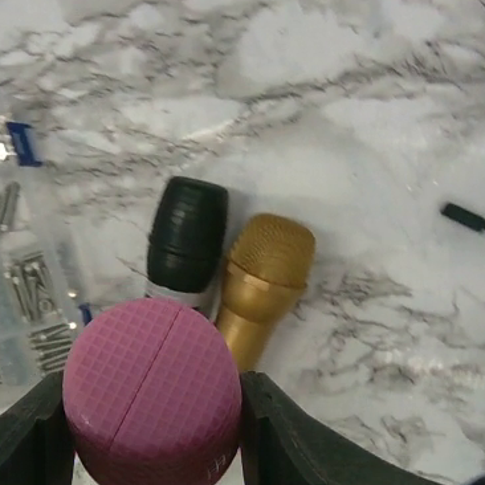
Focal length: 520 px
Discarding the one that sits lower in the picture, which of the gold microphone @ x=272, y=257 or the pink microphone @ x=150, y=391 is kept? the gold microphone
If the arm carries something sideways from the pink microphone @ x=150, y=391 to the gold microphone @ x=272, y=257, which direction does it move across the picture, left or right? right
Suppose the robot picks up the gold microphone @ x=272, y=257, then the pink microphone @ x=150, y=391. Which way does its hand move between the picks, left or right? left
